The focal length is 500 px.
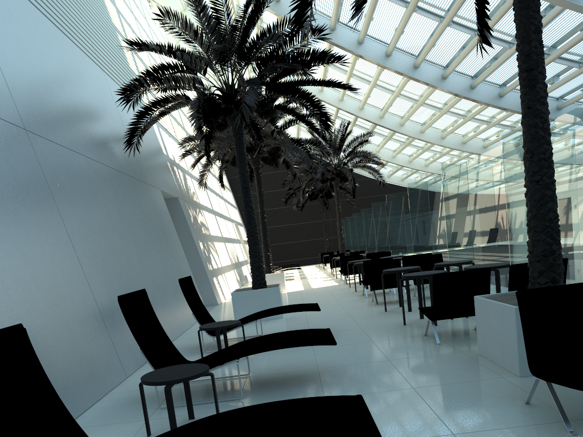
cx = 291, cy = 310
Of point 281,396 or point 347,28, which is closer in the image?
point 281,396

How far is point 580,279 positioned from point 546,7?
27.6 ft

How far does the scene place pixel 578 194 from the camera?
20.3 ft

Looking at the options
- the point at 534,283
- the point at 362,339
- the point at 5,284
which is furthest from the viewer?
the point at 362,339

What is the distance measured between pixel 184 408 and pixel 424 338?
337 cm

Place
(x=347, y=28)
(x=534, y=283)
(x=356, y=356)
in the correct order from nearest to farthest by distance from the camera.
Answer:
(x=534, y=283)
(x=356, y=356)
(x=347, y=28)

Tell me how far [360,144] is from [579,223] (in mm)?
16970

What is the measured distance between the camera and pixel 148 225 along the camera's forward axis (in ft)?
33.0

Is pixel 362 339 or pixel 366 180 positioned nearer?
pixel 362 339

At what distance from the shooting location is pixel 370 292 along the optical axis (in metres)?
12.9

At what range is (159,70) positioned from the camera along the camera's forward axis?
32.5 ft

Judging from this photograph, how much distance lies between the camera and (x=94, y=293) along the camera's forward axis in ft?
20.8

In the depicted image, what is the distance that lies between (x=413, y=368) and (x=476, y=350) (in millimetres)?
926

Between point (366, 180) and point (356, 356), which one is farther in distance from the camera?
point (366, 180)

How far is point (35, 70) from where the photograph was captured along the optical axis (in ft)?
22.9

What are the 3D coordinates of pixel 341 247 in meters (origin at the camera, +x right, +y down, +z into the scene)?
(2.40, -3.00, 23.63)

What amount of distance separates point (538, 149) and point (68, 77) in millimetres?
7431

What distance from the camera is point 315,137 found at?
2302cm

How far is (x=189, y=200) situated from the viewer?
15959 mm

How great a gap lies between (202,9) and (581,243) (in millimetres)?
7425

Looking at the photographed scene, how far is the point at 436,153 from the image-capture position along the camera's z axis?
25.0m

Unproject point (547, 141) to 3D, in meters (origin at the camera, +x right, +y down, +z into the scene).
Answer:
(2.42, -1.60, 4.68)

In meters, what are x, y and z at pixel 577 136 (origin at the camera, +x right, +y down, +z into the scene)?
(3.48, -2.13, 6.04)
